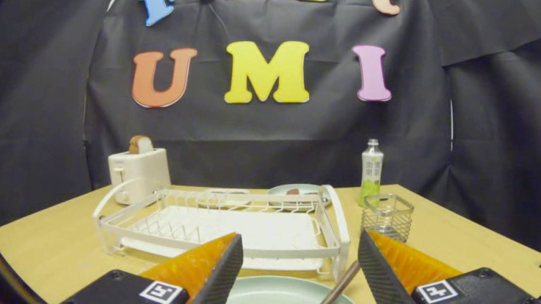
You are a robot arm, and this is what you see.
- the white dish rack at column 223, row 225 to the spot at pixel column 222, row 130 dist (centimeters): 53
- the bottle at column 371, row 169 to the white toaster at column 139, row 167 dist (centimeters): 64
- the spot at pixel column 253, row 48 to the spot at pixel column 302, row 126 dist (centimeters): 44
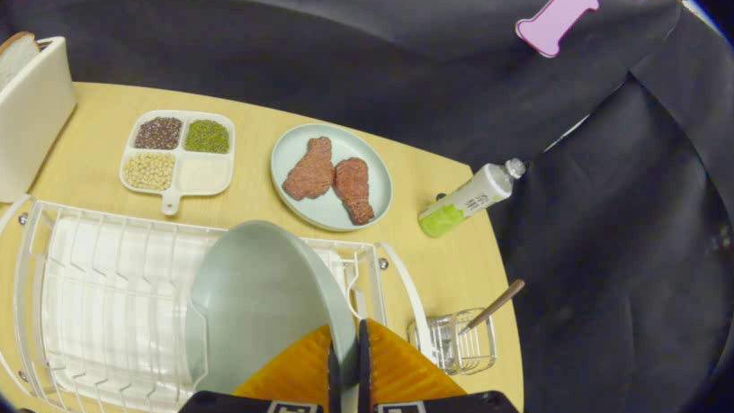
- the spoon at column 496, row 305 to the green tube at column 465, row 202 dist (centimeters): 19
- the spot at pixel column 549, row 183 to the spot at pixel column 355, row 287 dist (centimeters): 83
- the spot at pixel column 450, row 90 to the spot at pixel column 336, row 371 dist (centimeters): 69
